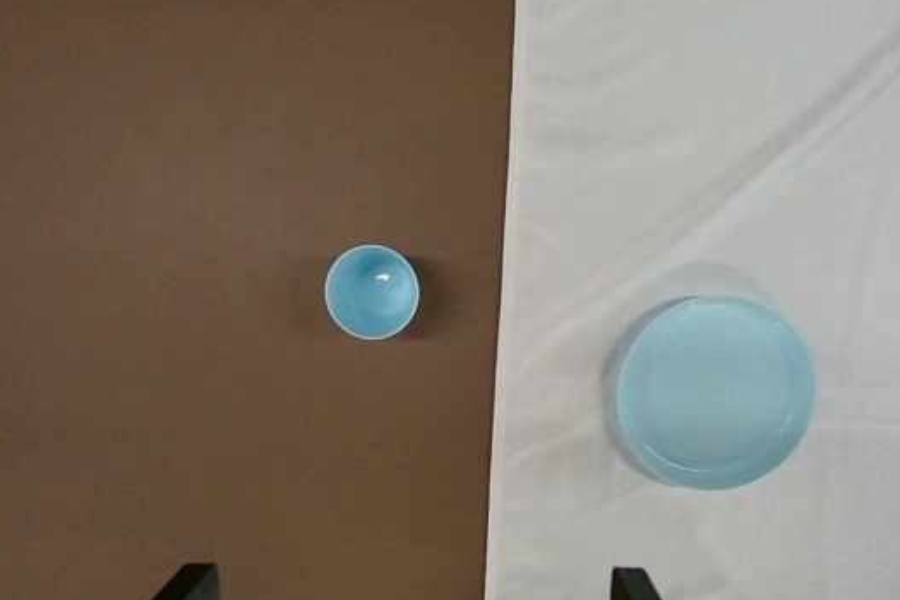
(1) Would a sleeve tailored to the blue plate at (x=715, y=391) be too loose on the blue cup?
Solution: yes
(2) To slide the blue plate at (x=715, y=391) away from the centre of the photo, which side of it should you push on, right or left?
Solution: left
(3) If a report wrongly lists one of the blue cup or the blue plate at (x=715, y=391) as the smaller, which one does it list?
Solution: the blue plate
